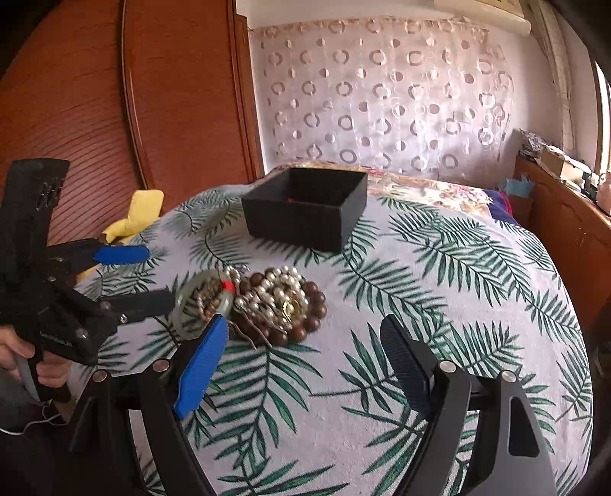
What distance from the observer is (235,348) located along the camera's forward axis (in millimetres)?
174

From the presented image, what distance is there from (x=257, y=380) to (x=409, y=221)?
275 mm

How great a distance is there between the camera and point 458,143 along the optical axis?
1503 millimetres

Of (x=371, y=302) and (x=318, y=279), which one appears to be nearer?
(x=371, y=302)

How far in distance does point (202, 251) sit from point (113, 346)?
0.557 feet

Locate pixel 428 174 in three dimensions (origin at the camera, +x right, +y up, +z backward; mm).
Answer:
(1107, 738, -1798)

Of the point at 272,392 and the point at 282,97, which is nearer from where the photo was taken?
the point at 272,392

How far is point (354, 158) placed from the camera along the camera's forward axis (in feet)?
6.56

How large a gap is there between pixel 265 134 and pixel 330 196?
2219 millimetres

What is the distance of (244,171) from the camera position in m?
1.36

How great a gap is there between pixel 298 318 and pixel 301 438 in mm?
95

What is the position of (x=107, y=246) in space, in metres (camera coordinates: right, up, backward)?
(-0.189, 0.010, -0.166)

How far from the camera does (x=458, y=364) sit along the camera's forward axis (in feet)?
0.45

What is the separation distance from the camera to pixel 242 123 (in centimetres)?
121.4

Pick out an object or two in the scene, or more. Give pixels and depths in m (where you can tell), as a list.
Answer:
- black open-topped box (306, 213): 0.245 m
- pale green bangle (198, 301)
- leaf-print blanket (439, 306): 0.183 m

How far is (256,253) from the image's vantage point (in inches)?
10.85

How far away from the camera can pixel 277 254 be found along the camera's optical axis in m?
0.27

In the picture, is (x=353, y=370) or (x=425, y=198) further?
(x=425, y=198)
